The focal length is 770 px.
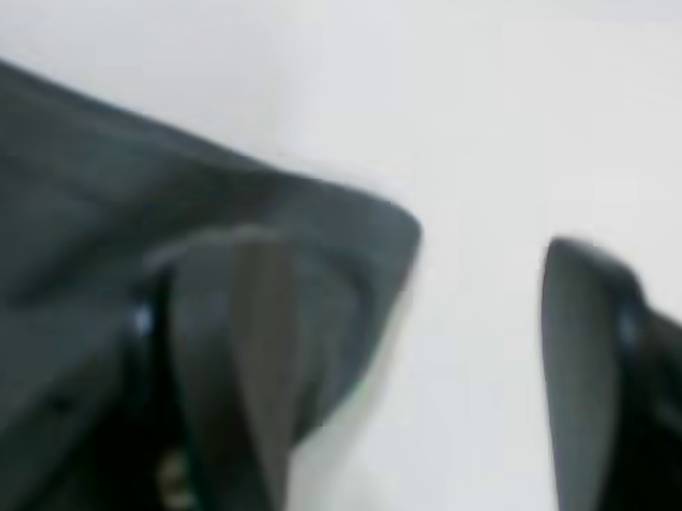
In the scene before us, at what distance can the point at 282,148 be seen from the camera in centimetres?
18.0

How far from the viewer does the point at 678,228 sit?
0.622 feet

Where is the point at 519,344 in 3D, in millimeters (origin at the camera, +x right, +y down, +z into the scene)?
(43, 21, 181)

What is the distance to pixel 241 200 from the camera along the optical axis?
17.6cm

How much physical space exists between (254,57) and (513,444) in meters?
0.107

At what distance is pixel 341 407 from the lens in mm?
175

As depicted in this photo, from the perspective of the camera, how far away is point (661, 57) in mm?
194

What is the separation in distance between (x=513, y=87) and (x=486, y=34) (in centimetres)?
1.4

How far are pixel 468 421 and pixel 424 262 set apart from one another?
0.039 metres

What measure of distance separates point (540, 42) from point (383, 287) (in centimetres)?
7.1

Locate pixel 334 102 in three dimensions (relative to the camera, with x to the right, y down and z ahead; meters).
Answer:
(-0.001, -0.034, 0.183)

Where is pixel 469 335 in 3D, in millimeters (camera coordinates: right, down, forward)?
(31, 19, 180)

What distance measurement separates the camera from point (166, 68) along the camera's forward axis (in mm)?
179

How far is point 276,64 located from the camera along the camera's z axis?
182mm

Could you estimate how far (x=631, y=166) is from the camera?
0.623 ft

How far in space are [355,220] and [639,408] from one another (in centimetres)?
10.9

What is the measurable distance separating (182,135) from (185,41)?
2.1 cm

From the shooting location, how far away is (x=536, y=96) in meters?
0.189
